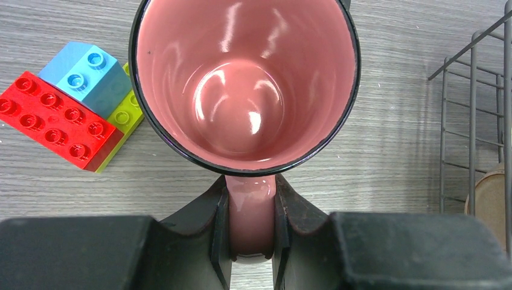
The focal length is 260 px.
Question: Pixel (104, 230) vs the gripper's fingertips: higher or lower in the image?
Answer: lower

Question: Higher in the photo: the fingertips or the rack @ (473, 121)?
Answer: the rack @ (473, 121)

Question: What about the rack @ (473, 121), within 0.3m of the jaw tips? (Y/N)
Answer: Y

